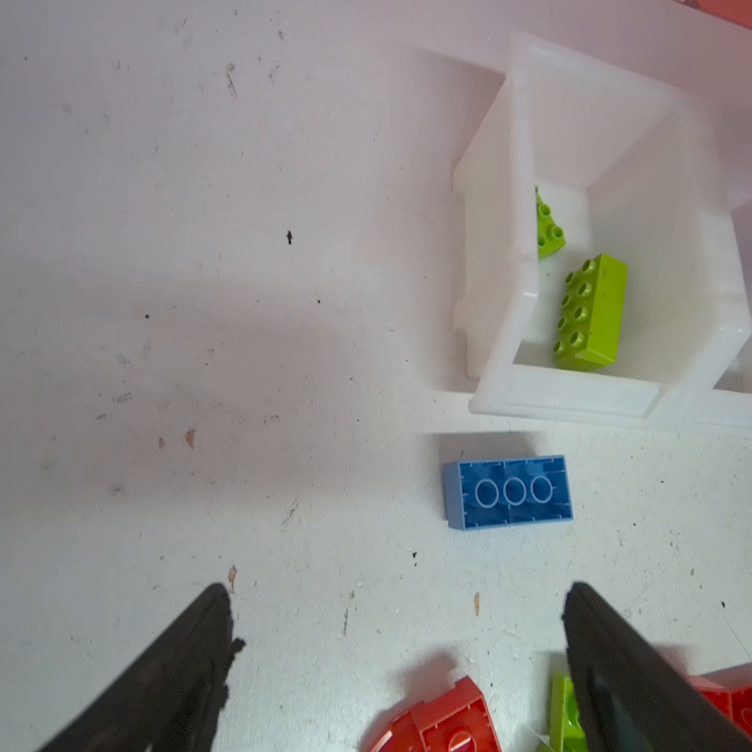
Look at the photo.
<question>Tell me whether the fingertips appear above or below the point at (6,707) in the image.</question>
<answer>Above</answer>
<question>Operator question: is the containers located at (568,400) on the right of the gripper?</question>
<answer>Yes</answer>
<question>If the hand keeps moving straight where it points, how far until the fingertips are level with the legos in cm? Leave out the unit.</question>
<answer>11.4</answer>
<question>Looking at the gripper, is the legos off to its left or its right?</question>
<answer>right</answer>
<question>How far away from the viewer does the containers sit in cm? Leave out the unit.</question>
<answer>22.3</answer>
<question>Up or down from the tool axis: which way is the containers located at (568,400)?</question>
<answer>down</answer>
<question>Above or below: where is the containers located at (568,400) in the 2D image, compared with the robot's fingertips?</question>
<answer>Above</answer>
